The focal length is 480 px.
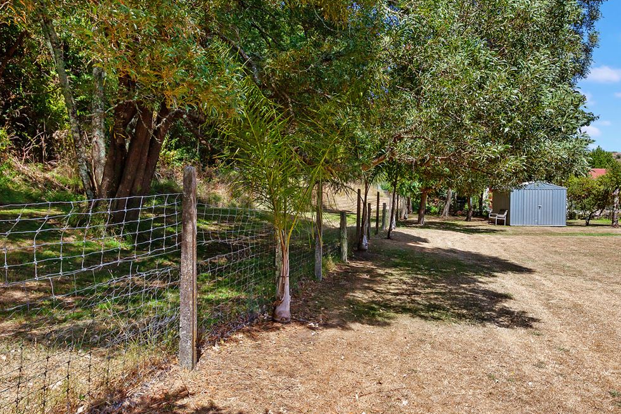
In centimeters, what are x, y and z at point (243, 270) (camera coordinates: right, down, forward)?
(-98, 93, 706)

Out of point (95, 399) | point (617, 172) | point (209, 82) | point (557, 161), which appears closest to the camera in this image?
point (95, 399)

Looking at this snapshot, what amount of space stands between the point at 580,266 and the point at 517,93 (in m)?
6.00

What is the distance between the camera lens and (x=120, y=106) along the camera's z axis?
9320 mm

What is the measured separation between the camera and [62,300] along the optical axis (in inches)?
239

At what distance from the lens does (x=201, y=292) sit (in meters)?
6.66

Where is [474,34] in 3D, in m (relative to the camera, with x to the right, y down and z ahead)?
(2.65, -2.78, 7.74)

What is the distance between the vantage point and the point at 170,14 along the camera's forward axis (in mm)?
4572

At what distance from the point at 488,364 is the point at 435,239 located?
40.2ft

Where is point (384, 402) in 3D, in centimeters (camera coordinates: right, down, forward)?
(59, 157, 381)

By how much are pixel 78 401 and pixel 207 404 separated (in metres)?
0.87

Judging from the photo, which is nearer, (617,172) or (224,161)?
(224,161)

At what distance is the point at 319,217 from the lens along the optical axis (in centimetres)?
663

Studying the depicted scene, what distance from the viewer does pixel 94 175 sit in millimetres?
10007

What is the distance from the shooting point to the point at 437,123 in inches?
279

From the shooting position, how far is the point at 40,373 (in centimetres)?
386

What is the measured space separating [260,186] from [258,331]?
164 centimetres

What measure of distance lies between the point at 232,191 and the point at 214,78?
1.57 metres

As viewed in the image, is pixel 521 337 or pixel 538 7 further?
pixel 538 7

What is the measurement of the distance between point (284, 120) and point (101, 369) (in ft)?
10.4

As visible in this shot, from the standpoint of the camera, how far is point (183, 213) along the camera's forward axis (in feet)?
13.2

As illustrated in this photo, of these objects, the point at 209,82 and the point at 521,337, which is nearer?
the point at 209,82

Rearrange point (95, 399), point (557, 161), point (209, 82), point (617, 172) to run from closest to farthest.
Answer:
point (95, 399) < point (209, 82) < point (557, 161) < point (617, 172)
